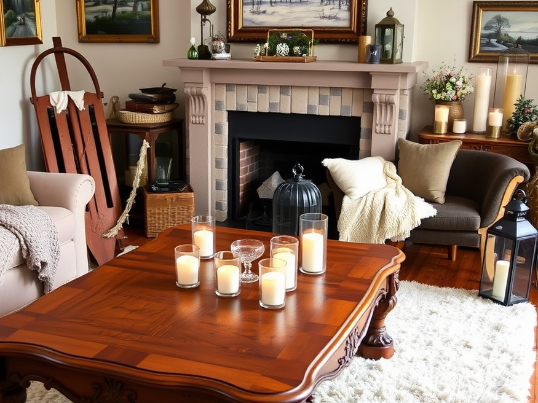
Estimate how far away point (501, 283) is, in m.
3.58
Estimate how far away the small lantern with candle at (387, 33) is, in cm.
430.5
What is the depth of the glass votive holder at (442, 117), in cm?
448.0
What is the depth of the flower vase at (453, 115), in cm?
452.0
